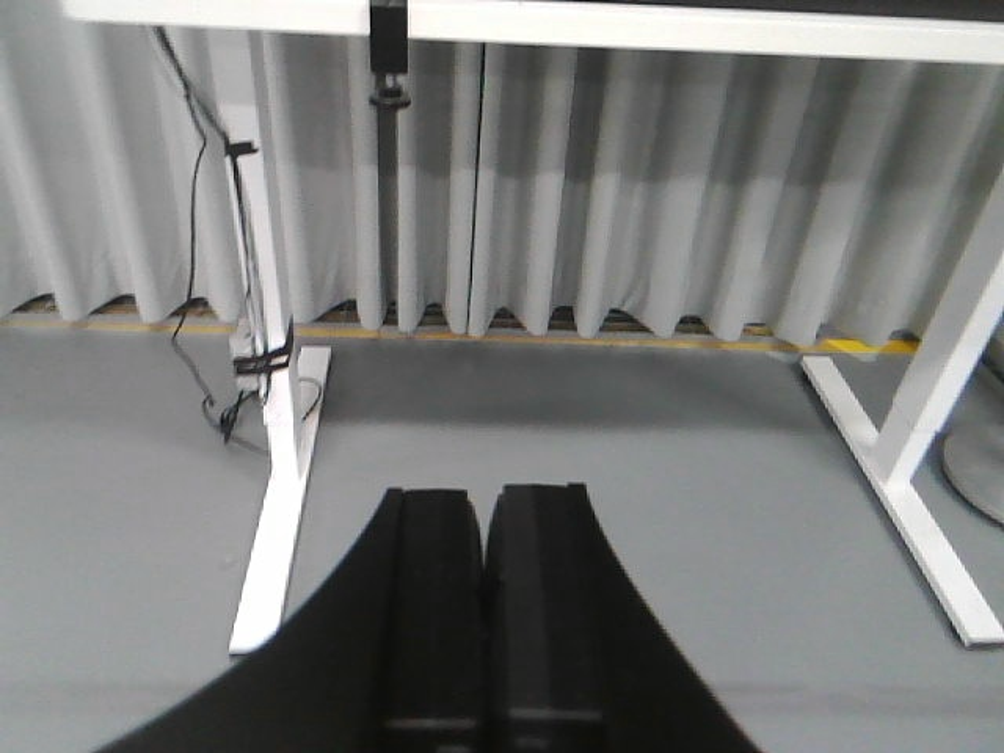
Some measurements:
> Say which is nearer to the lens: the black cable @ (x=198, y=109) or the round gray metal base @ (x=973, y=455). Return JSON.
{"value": "black cable"}
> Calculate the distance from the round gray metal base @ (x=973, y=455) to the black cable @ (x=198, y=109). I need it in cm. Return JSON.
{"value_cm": 144.2}
